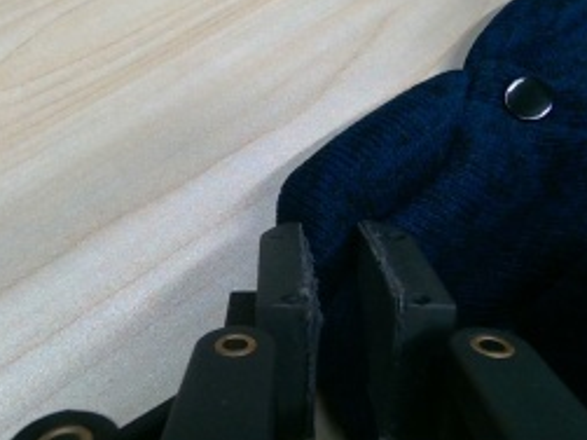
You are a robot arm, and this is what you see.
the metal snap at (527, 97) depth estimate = 112 millimeters
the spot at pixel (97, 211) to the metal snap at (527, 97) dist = 101 millimeters
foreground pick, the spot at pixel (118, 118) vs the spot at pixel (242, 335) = The spot at pixel (242, 335)
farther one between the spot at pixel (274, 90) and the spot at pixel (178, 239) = The spot at pixel (274, 90)
